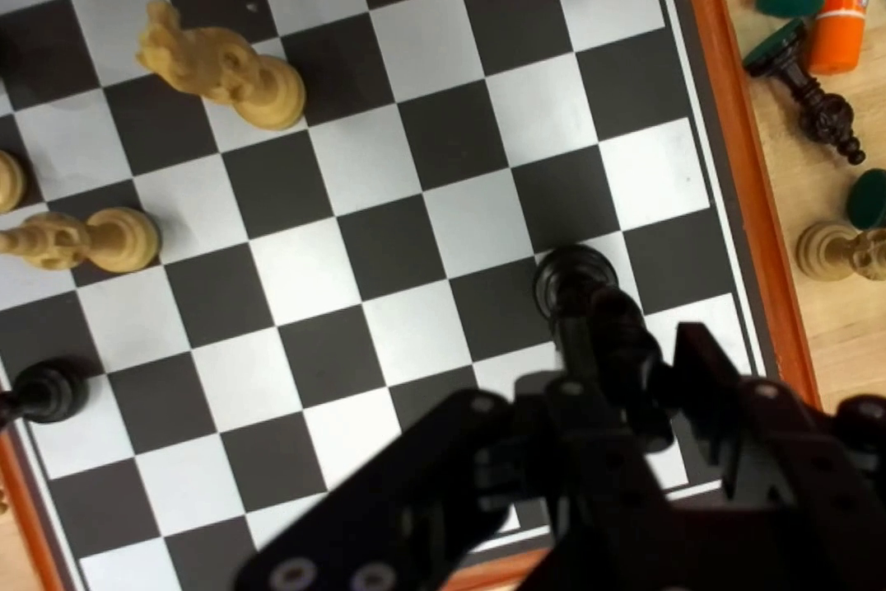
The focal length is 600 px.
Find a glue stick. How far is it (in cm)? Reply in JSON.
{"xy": [840, 31], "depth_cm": 25.7}
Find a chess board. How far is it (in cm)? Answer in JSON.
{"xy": [506, 133], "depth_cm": 26.0}
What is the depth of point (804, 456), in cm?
9.8
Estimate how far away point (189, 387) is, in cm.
27.1
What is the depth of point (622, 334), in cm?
17.4
